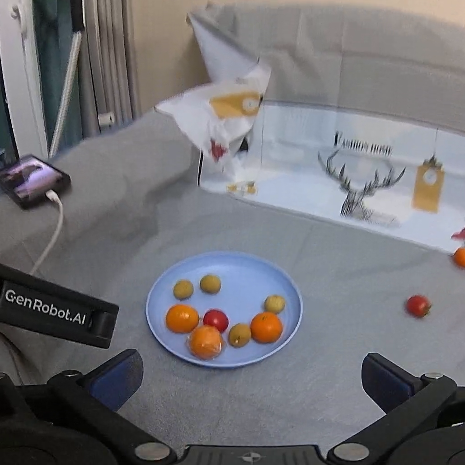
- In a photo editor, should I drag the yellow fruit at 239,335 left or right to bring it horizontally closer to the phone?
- left
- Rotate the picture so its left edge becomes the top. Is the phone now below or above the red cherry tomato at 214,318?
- above
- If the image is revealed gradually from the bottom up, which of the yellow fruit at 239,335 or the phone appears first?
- the yellow fruit
